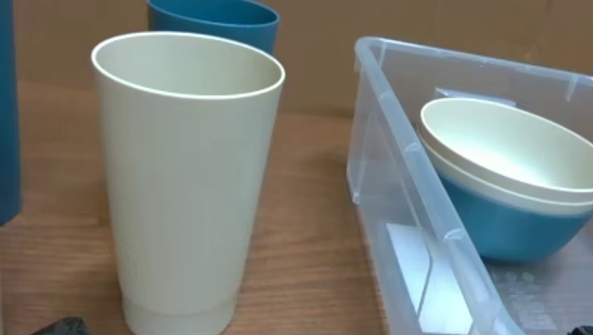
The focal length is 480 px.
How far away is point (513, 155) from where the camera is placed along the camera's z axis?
1.503 feet

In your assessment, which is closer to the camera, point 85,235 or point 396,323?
point 396,323

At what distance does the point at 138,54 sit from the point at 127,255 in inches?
4.12

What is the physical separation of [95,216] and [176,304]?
0.502 ft

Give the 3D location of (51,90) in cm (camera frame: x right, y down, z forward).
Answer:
(-27.7, -8.8, 56.7)

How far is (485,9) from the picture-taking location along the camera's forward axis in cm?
57.0

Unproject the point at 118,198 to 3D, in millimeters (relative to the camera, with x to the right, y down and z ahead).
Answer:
(-85, 15, 239)

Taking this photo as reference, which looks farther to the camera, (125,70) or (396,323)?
(396,323)

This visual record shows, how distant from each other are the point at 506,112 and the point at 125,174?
374 mm

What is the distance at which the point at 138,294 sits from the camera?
26.9cm

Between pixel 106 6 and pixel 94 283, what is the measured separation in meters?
0.34

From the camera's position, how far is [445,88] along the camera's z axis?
0.48m

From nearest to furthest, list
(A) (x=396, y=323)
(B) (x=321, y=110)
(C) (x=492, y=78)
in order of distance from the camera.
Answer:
(A) (x=396, y=323) < (C) (x=492, y=78) < (B) (x=321, y=110)

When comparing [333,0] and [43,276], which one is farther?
[333,0]

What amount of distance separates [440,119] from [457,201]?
0.326 ft

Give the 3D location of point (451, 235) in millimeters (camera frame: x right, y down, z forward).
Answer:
(65, 29, 198)

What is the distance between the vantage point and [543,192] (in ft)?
1.09

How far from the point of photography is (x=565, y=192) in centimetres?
33.3

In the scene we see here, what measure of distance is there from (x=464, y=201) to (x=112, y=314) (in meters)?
0.26

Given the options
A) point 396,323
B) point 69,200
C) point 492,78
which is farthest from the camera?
point 492,78

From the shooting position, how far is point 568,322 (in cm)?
35.2

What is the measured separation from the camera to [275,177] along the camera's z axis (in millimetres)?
478

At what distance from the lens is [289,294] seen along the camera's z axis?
0.34 m
